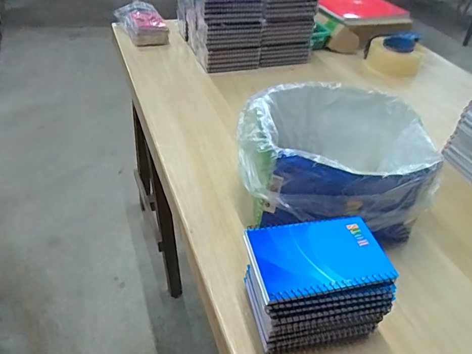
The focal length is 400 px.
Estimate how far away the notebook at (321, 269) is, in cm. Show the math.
Endpoints: (254, 270), (384, 252)
Actual size: about 13.1 cm
Apparent size = sqrt((384 - 254)^2 + (270 - 252)^2) = 131 px
Distance from the camera = focal length * actual size / apparent size = 400 * 13.1 / 131 = 40.0 cm
